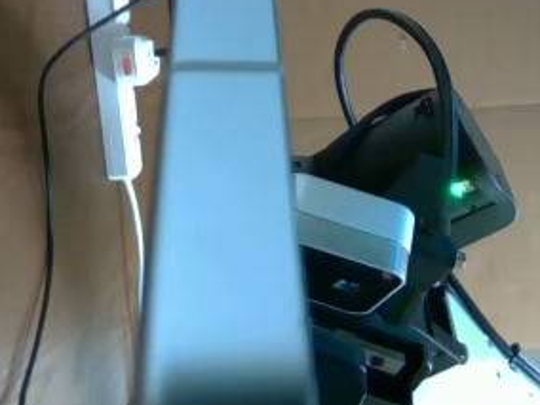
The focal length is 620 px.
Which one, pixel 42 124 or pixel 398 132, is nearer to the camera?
pixel 398 132

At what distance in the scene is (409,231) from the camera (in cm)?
18.6

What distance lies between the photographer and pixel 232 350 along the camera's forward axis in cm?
6.2

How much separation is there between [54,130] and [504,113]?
2.385ft

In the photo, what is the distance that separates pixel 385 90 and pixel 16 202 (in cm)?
68.8

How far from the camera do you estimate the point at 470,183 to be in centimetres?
26.8

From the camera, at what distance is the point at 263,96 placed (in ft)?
0.279

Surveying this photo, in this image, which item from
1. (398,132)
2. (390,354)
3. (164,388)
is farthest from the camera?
(398,132)

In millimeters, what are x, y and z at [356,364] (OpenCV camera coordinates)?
(30, 57, 227)

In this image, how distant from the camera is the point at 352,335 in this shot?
237mm

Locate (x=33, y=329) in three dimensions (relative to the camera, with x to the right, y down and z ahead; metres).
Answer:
(-0.187, 0.100, 0.476)

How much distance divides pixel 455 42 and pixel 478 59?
4.4 centimetres

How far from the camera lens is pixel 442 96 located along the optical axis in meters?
0.270

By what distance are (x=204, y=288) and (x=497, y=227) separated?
0.251 metres

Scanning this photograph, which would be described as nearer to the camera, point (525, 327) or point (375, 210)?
point (375, 210)

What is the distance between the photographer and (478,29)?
961 millimetres

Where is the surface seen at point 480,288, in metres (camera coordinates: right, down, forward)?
(0.345, 0.141, 1.072)

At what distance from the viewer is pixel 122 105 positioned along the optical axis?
636 millimetres

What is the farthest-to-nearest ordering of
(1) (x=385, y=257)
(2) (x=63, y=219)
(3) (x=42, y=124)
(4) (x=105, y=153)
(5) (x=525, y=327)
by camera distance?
1. (5) (x=525, y=327)
2. (4) (x=105, y=153)
3. (2) (x=63, y=219)
4. (3) (x=42, y=124)
5. (1) (x=385, y=257)

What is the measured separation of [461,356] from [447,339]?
0.010 metres

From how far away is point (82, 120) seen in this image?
0.589 meters

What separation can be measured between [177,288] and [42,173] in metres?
0.472

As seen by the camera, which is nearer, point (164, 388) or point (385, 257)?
point (164, 388)
